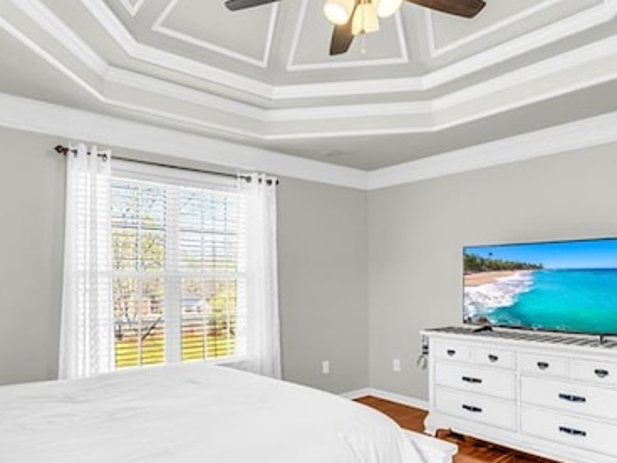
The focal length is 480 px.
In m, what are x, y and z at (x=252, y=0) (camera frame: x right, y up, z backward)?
(-0.25, 0.98, -2.13)

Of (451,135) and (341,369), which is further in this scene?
(341,369)

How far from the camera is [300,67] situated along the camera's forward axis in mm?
3523

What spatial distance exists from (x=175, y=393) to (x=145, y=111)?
2.06m

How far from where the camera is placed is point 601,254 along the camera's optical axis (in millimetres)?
3438

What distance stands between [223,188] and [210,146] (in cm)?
36

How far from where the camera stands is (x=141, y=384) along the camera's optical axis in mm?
2195

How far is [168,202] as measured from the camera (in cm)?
371

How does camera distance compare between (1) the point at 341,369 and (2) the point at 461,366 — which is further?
(1) the point at 341,369

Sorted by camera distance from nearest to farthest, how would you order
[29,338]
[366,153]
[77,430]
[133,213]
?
[77,430], [29,338], [133,213], [366,153]

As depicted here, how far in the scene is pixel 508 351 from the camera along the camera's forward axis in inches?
140

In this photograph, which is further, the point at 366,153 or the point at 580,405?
the point at 366,153

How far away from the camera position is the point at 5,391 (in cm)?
200

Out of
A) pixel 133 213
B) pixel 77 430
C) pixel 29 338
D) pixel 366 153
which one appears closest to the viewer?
pixel 77 430

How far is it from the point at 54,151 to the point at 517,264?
3498 millimetres

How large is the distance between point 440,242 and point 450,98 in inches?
55.1

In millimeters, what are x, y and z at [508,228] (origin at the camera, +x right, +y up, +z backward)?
(1654, 0, -4243)

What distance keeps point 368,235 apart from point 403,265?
21.6 inches

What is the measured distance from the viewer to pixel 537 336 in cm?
376

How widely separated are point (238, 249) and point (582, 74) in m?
2.68

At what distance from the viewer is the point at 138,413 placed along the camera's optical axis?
176 centimetres

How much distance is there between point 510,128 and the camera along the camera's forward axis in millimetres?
3943

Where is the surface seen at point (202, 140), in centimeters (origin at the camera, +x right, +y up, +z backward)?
(-88, 73, -391)
